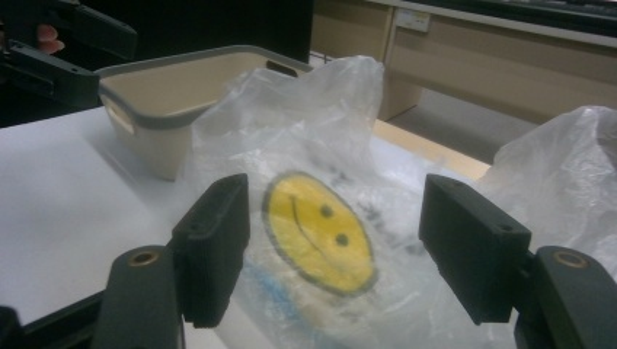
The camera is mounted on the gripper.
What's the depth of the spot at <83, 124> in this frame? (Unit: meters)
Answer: 0.475 meters.
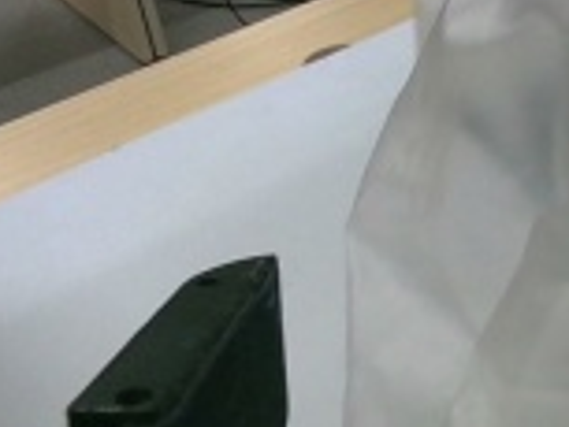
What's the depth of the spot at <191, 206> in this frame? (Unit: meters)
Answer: 0.389 meters.
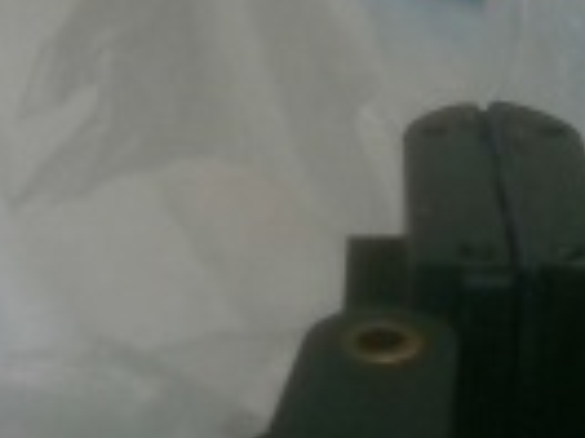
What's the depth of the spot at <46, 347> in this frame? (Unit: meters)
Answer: 0.205 meters.
